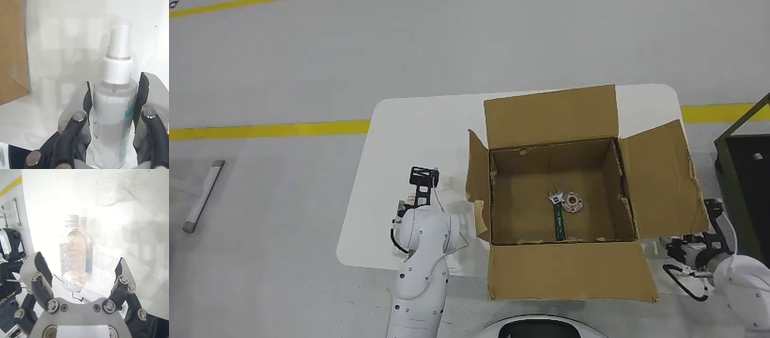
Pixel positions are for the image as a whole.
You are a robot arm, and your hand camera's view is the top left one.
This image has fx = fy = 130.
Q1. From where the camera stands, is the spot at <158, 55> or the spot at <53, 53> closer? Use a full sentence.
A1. Of the spot at <158, 55> and the spot at <53, 53>, the shallower in depth is the spot at <158, 55>.

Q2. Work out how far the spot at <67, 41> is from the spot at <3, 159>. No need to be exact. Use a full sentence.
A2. The segment joining the spot at <67, 41> and the spot at <3, 159> has a length of 65 cm.

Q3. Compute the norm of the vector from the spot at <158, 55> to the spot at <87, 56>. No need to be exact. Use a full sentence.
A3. Measured in 3D, the distance from the spot at <158, 55> to the spot at <87, 56> is 11 cm.

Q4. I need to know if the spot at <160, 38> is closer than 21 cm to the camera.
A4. Yes.

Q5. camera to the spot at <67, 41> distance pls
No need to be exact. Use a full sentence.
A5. Relative to the camera, the spot at <67, 41> sits at a depth of 22 cm.

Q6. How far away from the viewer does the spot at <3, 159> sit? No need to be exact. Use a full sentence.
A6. The camera is separated from the spot at <3, 159> by 63 cm.

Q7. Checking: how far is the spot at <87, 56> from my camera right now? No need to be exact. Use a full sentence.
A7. The image puts the spot at <87, 56> at a depth of 21 cm.

